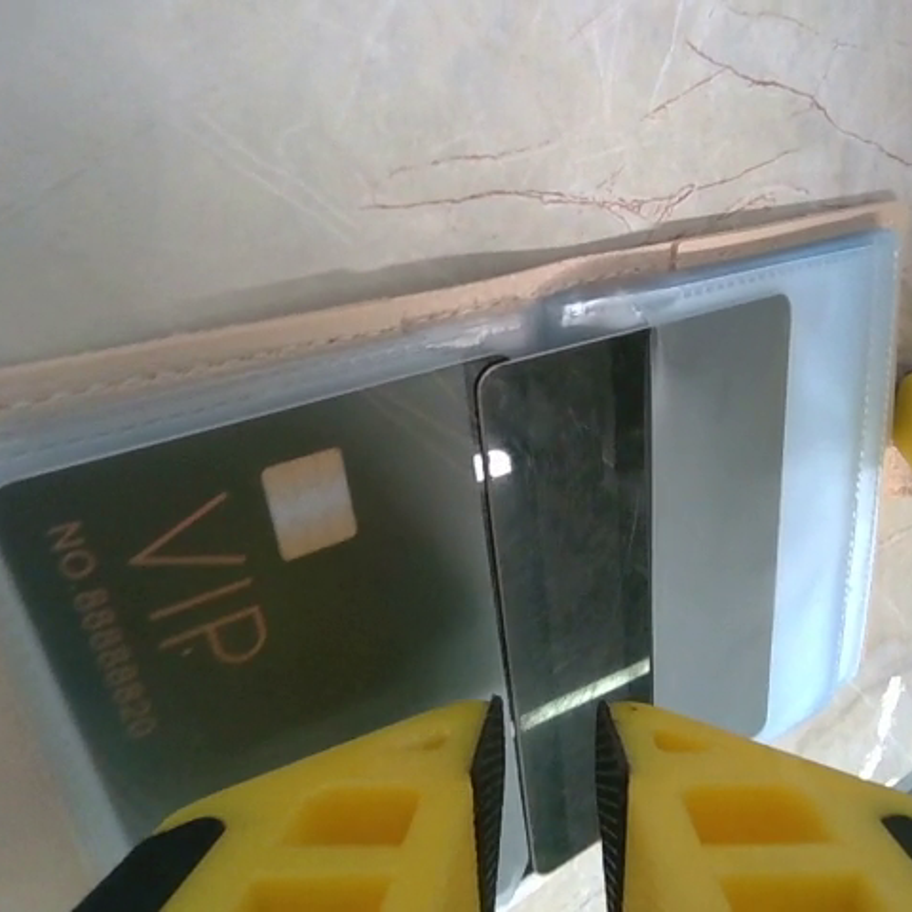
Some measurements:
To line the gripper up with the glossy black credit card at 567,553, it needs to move 2 mm to the right.
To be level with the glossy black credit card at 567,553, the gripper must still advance 23 mm.
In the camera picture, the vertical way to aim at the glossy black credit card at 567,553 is up.
